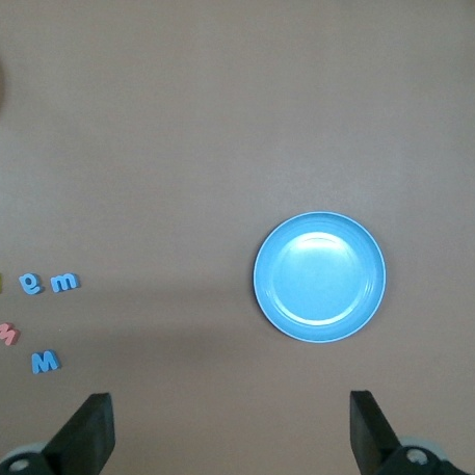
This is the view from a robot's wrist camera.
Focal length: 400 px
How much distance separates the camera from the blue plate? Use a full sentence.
The range from the camera to the blue plate is 62.4 cm.

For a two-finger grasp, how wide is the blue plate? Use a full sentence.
The blue plate is approximately 19.9 cm in width.

